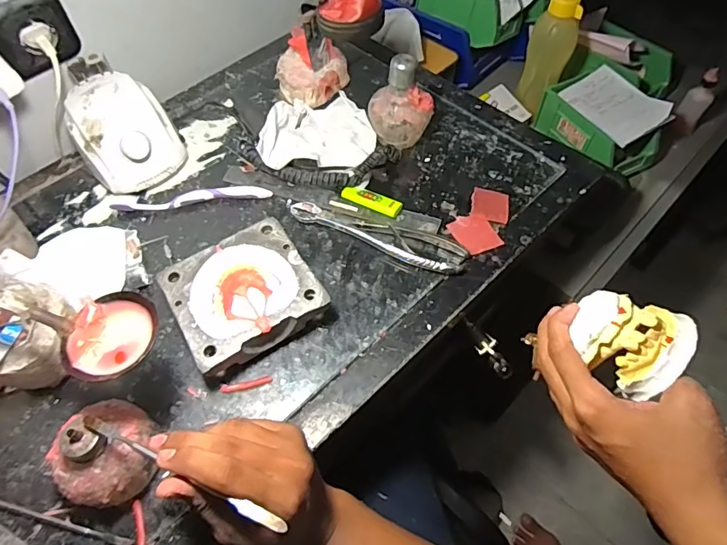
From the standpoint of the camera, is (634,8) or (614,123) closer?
(614,123)

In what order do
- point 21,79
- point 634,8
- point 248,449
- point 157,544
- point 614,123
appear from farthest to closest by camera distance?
1. point 634,8
2. point 614,123
3. point 21,79
4. point 157,544
5. point 248,449

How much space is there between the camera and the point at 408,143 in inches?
22.80

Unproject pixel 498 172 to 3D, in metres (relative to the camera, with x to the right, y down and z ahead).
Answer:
(0.156, -0.118, 0.569)

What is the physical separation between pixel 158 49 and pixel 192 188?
24.6 centimetres

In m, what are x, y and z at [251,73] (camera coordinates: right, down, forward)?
(-0.162, -0.287, 0.672)

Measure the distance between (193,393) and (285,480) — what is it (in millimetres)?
153

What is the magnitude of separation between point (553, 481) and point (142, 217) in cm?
101.6

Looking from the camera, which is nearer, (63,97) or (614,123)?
(63,97)

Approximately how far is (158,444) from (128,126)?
1.193 feet

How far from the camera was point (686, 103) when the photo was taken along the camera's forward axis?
2.587 feet

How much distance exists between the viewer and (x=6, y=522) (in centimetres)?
37.6

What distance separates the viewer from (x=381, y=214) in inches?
20.94

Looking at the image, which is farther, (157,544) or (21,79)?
(21,79)

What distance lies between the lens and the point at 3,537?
1.201 ft

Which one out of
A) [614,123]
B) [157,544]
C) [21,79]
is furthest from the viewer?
[614,123]

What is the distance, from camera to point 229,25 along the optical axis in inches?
28.07

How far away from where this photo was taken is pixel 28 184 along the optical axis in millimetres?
569

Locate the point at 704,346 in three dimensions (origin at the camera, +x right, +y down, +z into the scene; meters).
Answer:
(0.877, 0.186, 1.301)

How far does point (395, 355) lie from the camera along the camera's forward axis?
1.491ft

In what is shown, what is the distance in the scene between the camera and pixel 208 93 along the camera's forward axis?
2.124 feet

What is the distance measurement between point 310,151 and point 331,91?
0.135 metres

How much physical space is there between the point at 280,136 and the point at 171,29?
0.261 m
